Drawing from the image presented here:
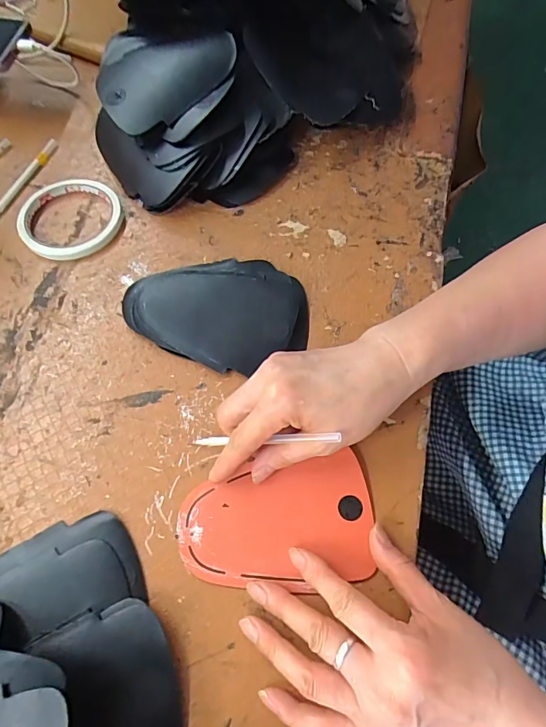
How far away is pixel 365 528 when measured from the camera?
0.956 feet

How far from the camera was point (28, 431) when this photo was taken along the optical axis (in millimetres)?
333

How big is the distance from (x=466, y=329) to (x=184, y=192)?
0.281 metres

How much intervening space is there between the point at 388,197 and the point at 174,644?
1.375 feet

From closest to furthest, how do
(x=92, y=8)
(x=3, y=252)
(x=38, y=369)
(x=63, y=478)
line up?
(x=63, y=478), (x=38, y=369), (x=3, y=252), (x=92, y=8)

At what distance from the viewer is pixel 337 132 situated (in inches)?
18.27

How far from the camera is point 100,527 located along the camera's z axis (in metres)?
0.299

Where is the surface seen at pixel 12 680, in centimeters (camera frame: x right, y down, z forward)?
(-13.5, 16.6, 22.5)

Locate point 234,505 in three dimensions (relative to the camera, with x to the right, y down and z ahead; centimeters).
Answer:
(-2.7, 10.1, 30.3)

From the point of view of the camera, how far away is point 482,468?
396 millimetres

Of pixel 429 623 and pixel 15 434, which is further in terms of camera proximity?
pixel 15 434

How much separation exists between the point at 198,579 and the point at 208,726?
0.265ft

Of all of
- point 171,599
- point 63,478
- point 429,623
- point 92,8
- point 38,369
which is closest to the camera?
point 429,623

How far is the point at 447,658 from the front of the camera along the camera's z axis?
22.1 centimetres

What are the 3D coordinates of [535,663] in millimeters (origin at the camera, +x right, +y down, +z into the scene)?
(200, 229, 309)

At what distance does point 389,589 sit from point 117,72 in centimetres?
49.3

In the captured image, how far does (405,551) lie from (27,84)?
610 mm

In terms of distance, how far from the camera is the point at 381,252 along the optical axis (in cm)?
40.0

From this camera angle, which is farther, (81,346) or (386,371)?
(81,346)

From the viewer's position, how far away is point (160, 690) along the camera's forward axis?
0.826 feet

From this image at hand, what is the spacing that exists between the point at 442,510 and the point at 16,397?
1.269ft

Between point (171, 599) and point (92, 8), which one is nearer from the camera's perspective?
point (171, 599)

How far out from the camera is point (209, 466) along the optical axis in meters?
0.318
